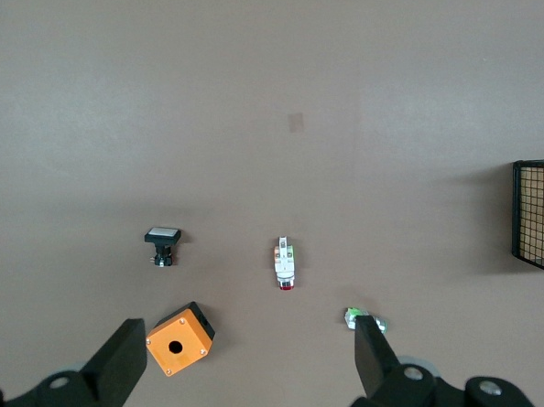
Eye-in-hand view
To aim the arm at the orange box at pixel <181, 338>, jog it 0.13 m left and 0.20 m down.
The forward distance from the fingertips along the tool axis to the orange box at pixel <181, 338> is 0.36 m.
